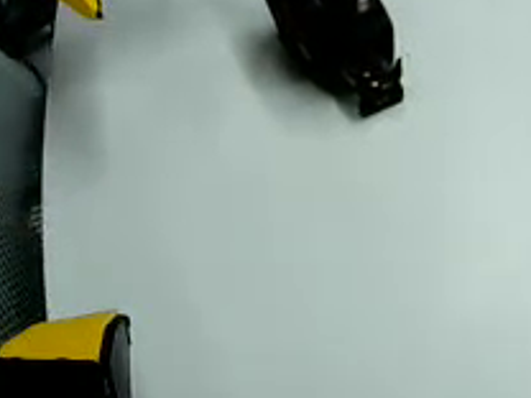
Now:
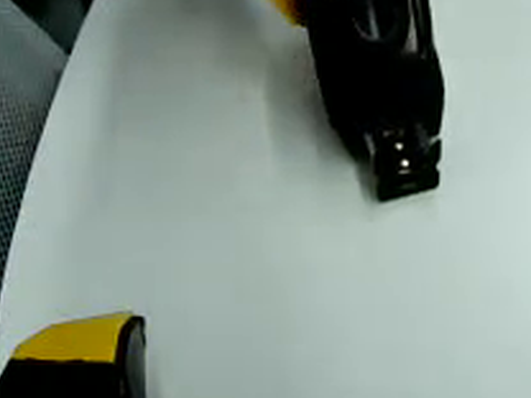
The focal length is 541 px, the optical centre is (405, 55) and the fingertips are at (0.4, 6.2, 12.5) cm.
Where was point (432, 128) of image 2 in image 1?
[390, 56]
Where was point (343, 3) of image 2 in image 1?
out of view
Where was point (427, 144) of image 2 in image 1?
[388, 67]
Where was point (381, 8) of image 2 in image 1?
out of view
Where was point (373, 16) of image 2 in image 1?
out of view
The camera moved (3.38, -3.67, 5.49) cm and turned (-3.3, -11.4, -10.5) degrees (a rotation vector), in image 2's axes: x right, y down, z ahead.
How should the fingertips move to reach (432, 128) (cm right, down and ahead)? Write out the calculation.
Match in image 1: (390, 56)
Lens distortion: small
With the camera's turn undone = (390, 56) rotated by (3.3, 11.4, 10.5) degrees = (501, 32)
Parallax in y = 32 − 128 = -96 px
Pixels from centre = 32 − 55 = -23 px
Depth = (focal length × move down − pixels from centre × move ahead) / parallax = (541 × (-3.67) − (-23) × 5.49) / (-96) = (-1985.47 − (-126.27)) / (-96) = -1859.2 / (-96) = 19.4 cm
Right of the camera = (x − centre x) × depth / focal length = (432 − 405) × 19.4 / 541 = 1.0 cm
Down from the camera = (y − centre y) × depth / focal length = (128 − 55) × 19.4 / 541 = 2.6 cm
Offset = (right, down, depth) − fingertips = (1.0, 2.6, 19.4) − (0.4, 6.2, 12.5) = (0.6, -3.6, 6.9) cm
If I closed now, would that point be between the fingertips? no
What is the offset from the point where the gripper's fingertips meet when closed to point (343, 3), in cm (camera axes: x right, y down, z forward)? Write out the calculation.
Match in image 1: out of view, so can't triangulate
Depth ≈ 18.2 cm
Right of the camera = (x − centre x) × depth / focal length = (343 − 405) × 18.2 / 541 = -2.1 cm
Down from the camera = (y − centre y) × depth / focal length = (3 − 55) × 18.2 / 541 = -1.7 cm
Offset = (right, down, depth) − fingertips = (-2.1, -1.7, 18.2) − (0.4, 6.2, 12.5) = (-2.5, -7.9, 5.7) cm
If I closed now, would that point be between the fingertips? no
